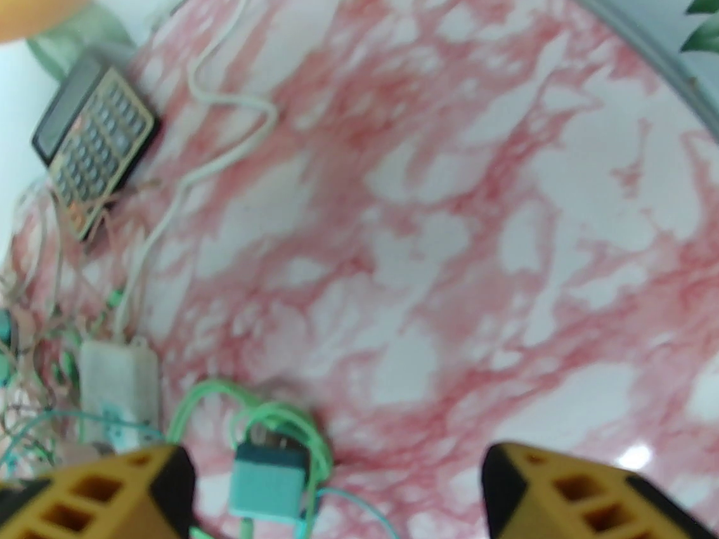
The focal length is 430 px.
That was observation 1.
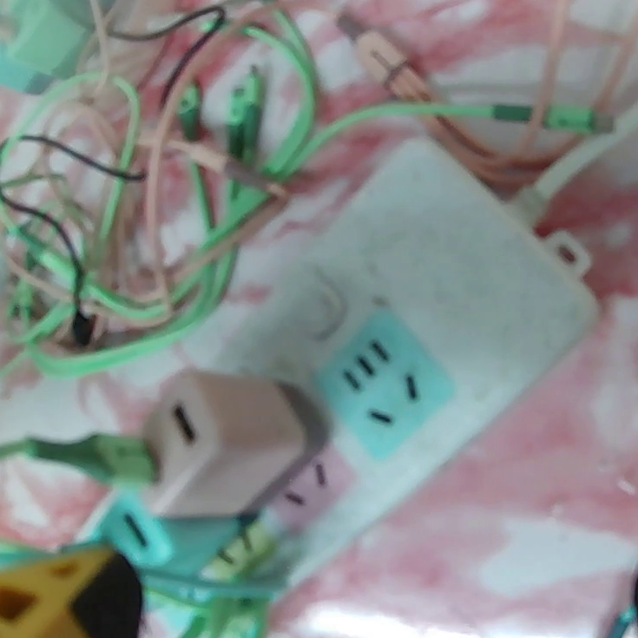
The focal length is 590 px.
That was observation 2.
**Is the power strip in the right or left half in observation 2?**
right

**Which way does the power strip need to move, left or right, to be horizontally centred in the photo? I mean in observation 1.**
right

